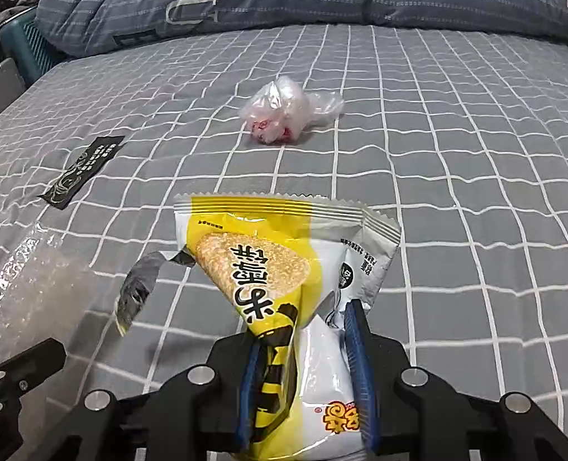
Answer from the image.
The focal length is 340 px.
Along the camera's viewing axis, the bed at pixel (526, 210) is 23 cm out.
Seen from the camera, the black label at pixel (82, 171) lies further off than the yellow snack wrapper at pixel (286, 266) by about 24 cm.
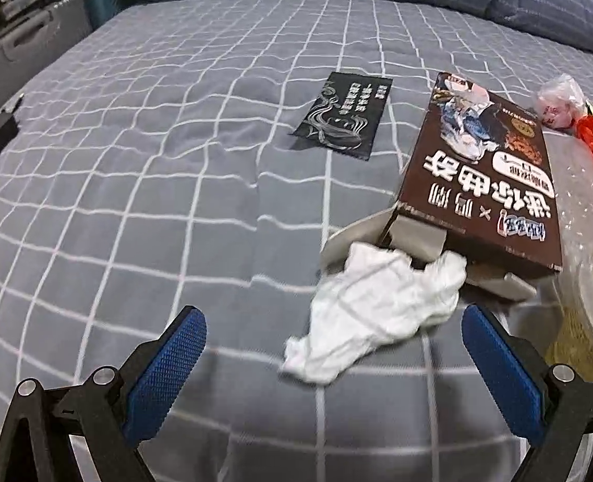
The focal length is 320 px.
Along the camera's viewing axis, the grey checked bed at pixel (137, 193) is 20 cm out.
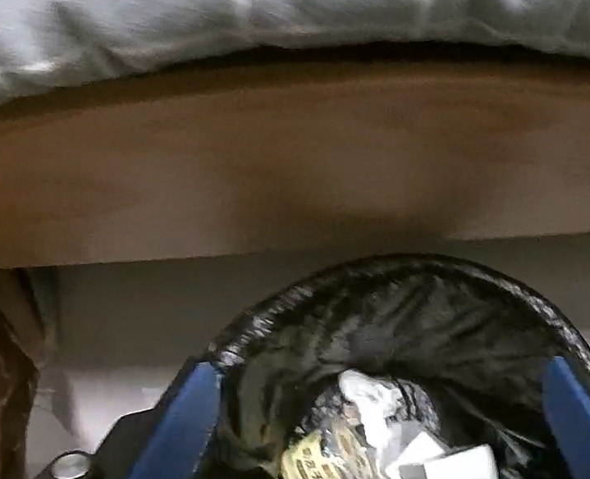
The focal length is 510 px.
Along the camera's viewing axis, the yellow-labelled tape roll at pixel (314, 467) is 44 cm out.
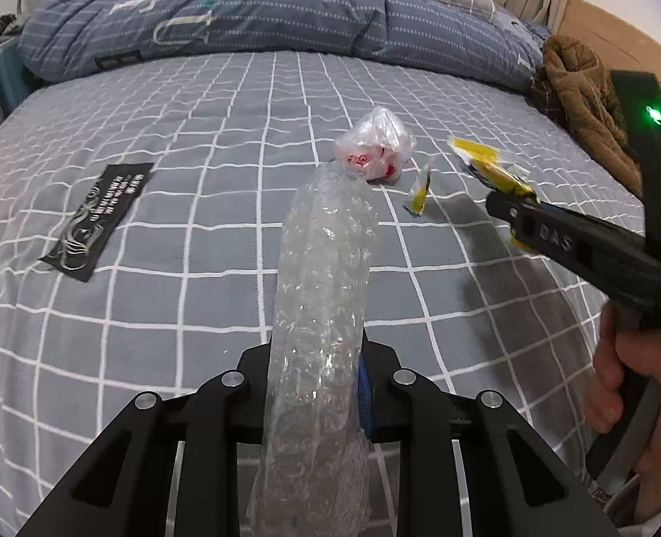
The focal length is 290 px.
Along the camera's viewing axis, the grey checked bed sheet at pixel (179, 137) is 25 cm out.
